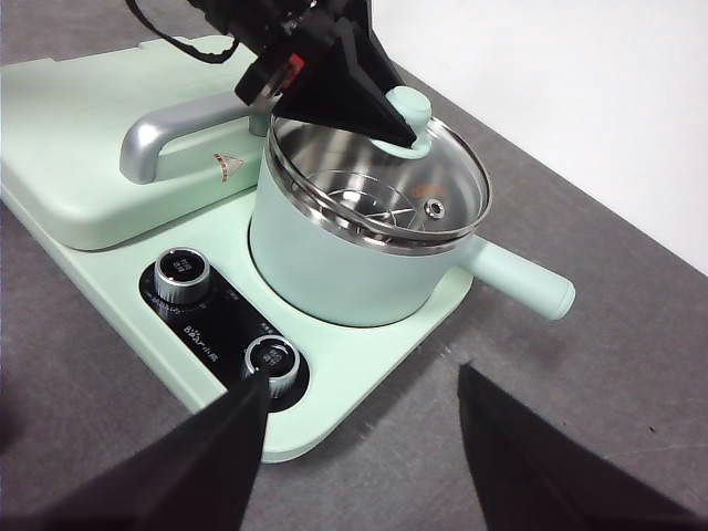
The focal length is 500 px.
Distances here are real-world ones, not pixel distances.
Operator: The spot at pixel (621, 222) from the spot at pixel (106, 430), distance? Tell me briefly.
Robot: Roughly 622 mm in a straight line.
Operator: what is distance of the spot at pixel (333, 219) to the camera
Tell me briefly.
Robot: Roughly 286 mm from the viewpoint.
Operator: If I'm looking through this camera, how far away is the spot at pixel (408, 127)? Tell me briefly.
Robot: Approximately 308 mm.
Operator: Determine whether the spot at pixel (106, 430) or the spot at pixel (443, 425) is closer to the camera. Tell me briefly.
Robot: The spot at pixel (106, 430) is nearer the lens.
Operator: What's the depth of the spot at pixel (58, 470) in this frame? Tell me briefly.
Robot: Depth: 291 mm.
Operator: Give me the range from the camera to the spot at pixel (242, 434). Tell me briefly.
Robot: It's roughly 100 mm from the lens.
